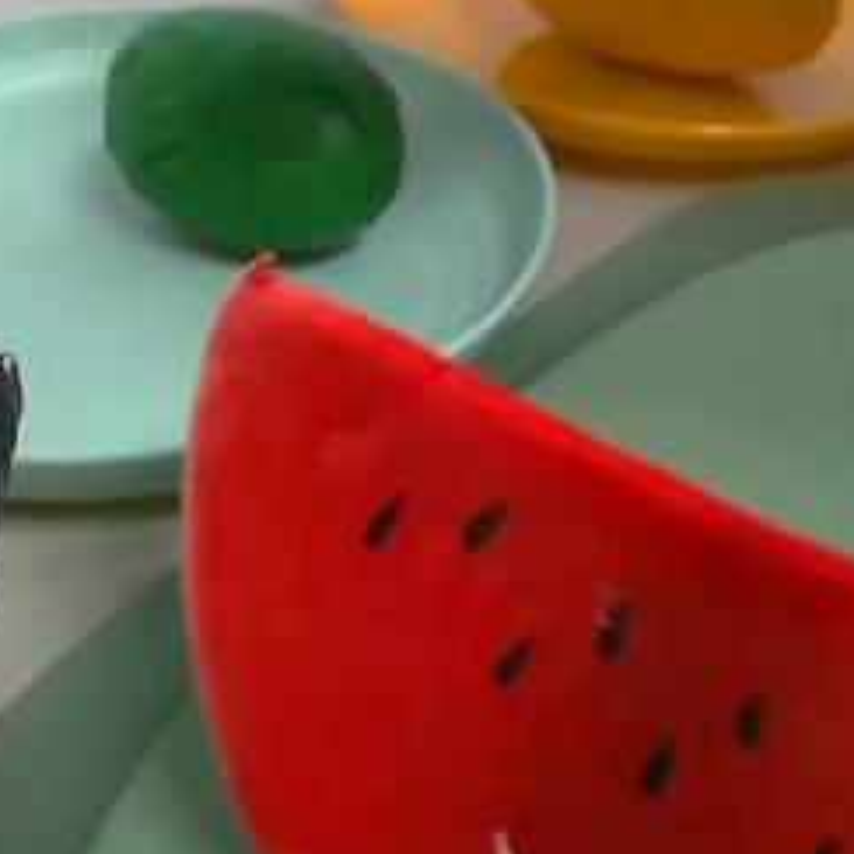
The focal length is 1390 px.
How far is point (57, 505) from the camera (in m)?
0.24
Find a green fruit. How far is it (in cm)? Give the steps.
Position in the image: (253, 131)
Edges: (106, 133), (400, 133)
Span in the image = 400 - 106 = 294 px
Physical span: about 6.6 cm
Depth = focal length * physical span / span in the image = 1390 * 6.6 / 294 = 31.2 cm
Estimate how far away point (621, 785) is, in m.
0.14
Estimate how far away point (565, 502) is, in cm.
14.1
